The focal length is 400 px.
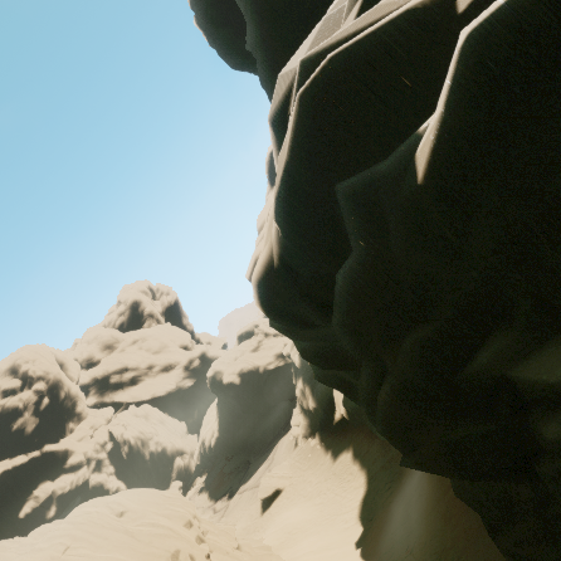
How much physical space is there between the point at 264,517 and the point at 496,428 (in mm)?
32933

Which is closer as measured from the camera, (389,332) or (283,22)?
(389,332)

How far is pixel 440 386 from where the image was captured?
3.59 metres

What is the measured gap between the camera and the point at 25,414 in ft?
201

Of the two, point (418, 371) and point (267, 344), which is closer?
point (418, 371)

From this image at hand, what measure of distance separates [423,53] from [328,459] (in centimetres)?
3062

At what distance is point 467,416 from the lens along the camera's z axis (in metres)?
3.71

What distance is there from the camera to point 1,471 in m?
55.1

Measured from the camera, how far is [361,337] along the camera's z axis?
4.21 metres

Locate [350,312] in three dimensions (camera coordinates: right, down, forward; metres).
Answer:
(0.73, 0.34, 4.15)

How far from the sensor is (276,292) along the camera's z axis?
6.12 metres

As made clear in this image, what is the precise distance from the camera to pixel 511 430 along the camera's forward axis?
3357 millimetres

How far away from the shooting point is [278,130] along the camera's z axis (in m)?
5.13

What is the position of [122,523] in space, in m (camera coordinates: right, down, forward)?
(-7.71, 11.95, 19.15)

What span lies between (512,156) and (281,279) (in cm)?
380

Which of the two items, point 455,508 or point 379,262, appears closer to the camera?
point 379,262

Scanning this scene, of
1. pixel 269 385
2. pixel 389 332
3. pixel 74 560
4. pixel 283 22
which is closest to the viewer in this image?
pixel 389 332

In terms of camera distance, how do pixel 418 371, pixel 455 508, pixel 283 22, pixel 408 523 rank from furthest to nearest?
pixel 283 22 → pixel 408 523 → pixel 455 508 → pixel 418 371

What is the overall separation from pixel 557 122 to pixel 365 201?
1.52 metres

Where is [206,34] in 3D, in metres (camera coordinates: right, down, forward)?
(-8.50, -28.33, 48.16)

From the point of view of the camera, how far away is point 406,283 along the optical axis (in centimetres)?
375

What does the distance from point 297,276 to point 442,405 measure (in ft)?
8.73

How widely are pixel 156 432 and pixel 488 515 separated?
234ft
